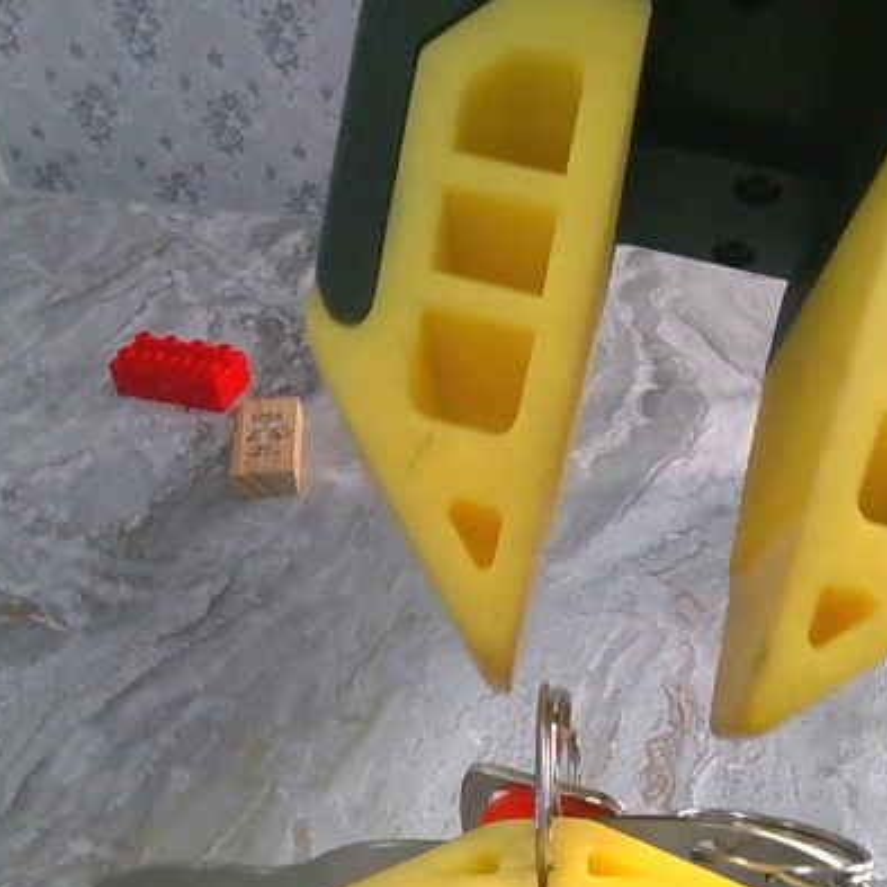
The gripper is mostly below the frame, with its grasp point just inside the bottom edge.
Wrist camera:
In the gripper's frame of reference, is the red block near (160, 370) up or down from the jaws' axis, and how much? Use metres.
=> down: 0.044
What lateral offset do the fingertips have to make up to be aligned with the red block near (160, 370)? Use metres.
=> left: 0.194
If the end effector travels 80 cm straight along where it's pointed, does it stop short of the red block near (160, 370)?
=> no
